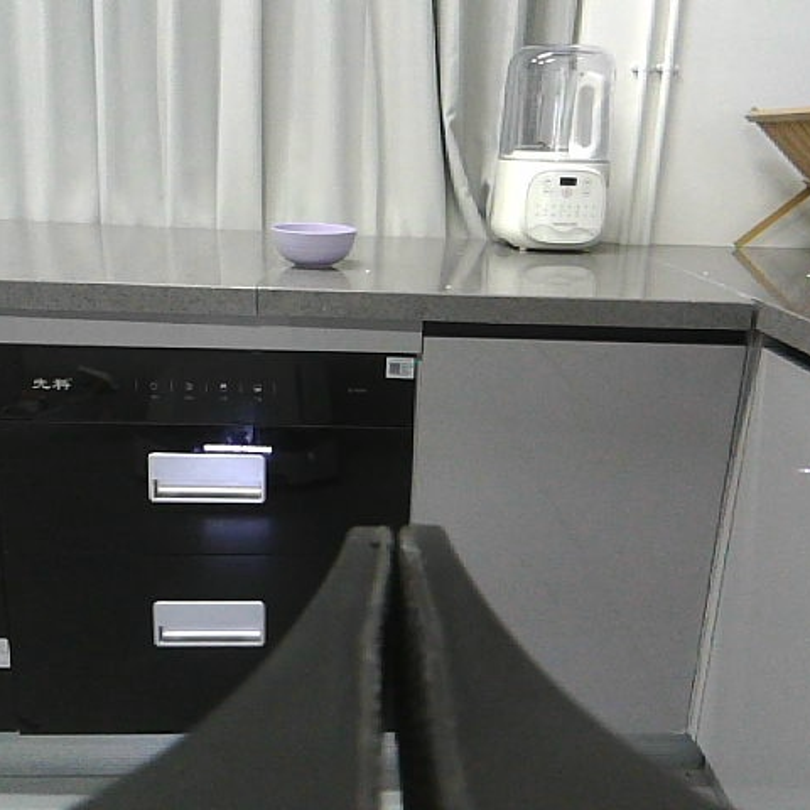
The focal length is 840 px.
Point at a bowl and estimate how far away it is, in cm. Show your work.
Pixel: (304, 243)
Endpoints: (275, 245), (351, 245)
Size in pixels = 351 − 275 = 76 px
True size ≈ 11.4 cm
Depth = focal length × true size / size in pixels = 840 × 11.4 / 76 = 126.0 cm
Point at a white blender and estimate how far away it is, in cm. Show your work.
Pixel: (547, 201)
Endpoints: (544, 248), (560, 47)
Size in pixels = √((560 − 544)² + (248 − 47)²) = 202 px
True size ≈ 36.4 cm
Depth = focal length × true size / size in pixels = 840 × 36.4 / 202 = 151.4 cm
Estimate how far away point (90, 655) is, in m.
1.29
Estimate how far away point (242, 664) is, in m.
1.31
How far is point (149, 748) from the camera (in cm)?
134.8
